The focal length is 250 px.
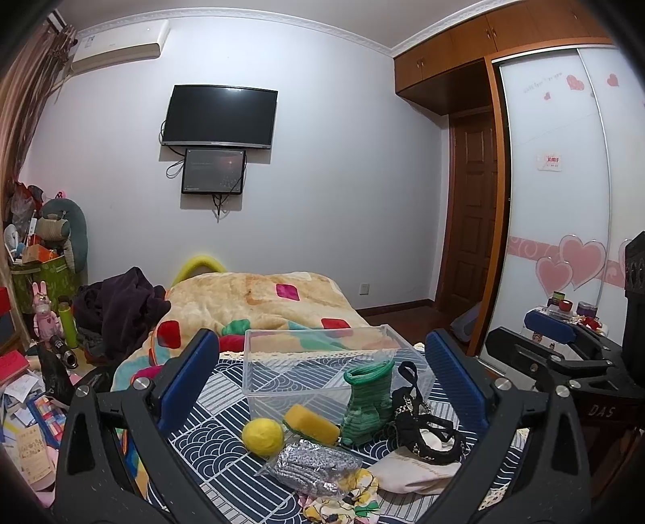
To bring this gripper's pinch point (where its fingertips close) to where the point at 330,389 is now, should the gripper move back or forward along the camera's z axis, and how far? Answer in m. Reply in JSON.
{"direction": "forward", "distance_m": 0.124}

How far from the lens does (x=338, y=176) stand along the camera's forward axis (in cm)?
175.3

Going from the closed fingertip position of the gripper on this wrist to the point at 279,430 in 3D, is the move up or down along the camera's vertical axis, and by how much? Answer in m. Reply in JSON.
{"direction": "down", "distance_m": 0.148}

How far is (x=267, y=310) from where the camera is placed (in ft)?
2.480

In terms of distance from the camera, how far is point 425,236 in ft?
7.354

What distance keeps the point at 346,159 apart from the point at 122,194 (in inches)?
63.31

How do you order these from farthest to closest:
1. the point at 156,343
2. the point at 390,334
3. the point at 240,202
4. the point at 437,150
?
the point at 437,150
the point at 240,202
the point at 156,343
the point at 390,334

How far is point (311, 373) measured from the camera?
0.390 m

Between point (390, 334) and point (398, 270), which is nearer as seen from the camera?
point (390, 334)

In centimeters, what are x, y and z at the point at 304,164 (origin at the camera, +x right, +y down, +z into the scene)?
(-12.6, -67.1, 163.2)

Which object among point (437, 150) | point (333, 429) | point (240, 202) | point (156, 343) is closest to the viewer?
point (333, 429)

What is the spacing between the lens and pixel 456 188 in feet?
6.722

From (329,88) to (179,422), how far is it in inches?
80.33

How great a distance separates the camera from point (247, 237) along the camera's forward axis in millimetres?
1581

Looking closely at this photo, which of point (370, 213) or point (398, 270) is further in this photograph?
point (398, 270)

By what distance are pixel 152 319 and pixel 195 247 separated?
3.025 feet

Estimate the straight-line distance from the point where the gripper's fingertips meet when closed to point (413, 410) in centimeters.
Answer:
18.0

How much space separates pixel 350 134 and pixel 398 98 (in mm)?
693

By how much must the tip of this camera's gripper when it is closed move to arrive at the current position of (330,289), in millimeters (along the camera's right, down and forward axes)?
(32, 82, 890)

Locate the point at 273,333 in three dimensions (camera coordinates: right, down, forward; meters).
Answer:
(-0.082, 0.121, 0.392)

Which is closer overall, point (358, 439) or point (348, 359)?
point (358, 439)

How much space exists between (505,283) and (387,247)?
109.4 centimetres

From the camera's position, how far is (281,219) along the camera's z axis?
5.413ft

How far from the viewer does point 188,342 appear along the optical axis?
0.610 m

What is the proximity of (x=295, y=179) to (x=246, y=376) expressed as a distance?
153.7 cm

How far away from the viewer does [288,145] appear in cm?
155.6

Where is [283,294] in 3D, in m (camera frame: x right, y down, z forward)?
(-0.142, 0.121, 0.880)
